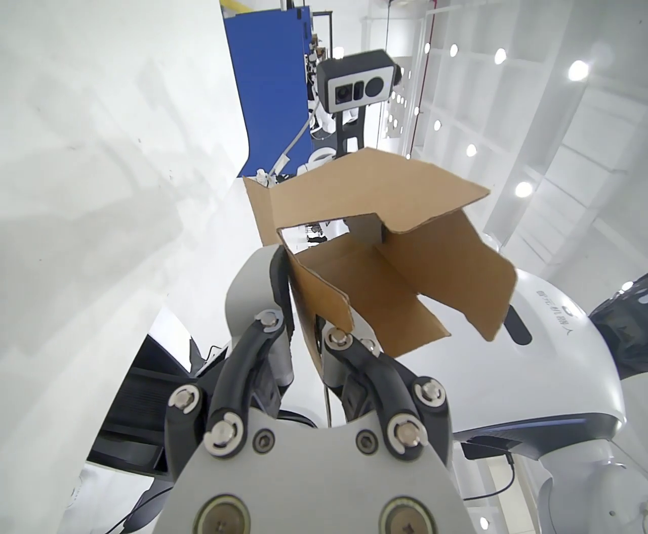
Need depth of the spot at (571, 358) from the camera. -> It's 28.6 cm away.
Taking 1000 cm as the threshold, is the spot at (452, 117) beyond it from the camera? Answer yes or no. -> No.
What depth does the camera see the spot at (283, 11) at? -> Around 78.4 cm.
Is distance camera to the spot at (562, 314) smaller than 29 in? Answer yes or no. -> Yes.
